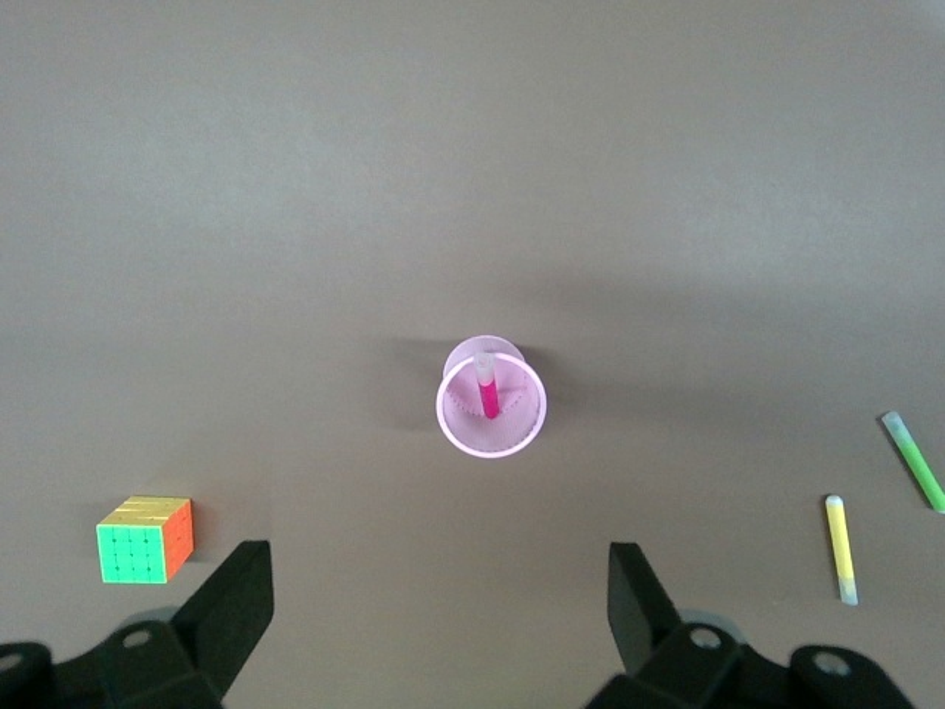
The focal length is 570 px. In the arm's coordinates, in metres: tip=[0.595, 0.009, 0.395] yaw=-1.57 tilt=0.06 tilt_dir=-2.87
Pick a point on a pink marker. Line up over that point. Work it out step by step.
Pink marker: pixel (486, 392)
Spot straight below the gripper: (459, 364)
Offset right in the picture ≈ 0.024 m
Offset up in the picture ≈ -0.015 m
Picture right, in the arm's axes = (cos(yaw), sin(yaw)) = (cos(-1.57), sin(-1.57)) = (0.001, -1.000)
Picture up, in the arm's axes = (-sin(yaw), cos(yaw)) = (1.000, 0.001)
Move = offset right * picture right + offset up * picture up = 0.024 * (0.001, -1.000) + (-0.015) * (1.000, 0.001) = (-0.015, -0.024) m
New position = tip + move = (0.595, 0.009) + (-0.015, -0.024) = (0.580, -0.015) m
Length of the move = sqrt((-0.015)^2 + (-0.024)^2) = 0.028 m
Already lined up (within 0.02 m)? 0.028 >= 0.02, so no
